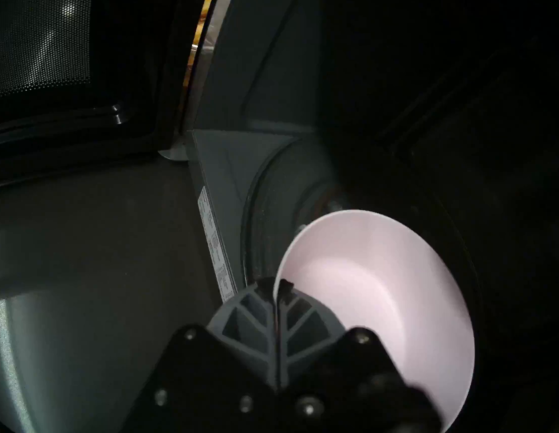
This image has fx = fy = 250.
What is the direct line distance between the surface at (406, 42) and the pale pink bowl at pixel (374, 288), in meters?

About 0.22 m apart.

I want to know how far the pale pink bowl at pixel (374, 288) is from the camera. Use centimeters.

It's about 17 cm away.

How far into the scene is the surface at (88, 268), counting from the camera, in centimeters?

The camera is 17 cm from the surface at (88, 268).

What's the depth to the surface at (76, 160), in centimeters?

18 cm.

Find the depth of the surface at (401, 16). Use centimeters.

Roughly 18 cm from the viewpoint.

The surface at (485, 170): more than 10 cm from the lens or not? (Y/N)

Y

